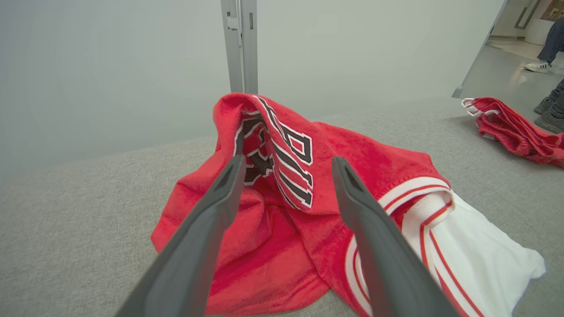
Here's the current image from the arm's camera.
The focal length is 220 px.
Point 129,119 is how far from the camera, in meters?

0.534 meters

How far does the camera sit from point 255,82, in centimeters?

60.4 centimeters

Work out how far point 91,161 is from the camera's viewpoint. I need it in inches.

11.0 inches

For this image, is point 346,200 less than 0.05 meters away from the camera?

No

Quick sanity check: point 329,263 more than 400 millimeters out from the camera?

No

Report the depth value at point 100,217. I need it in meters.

0.206 meters

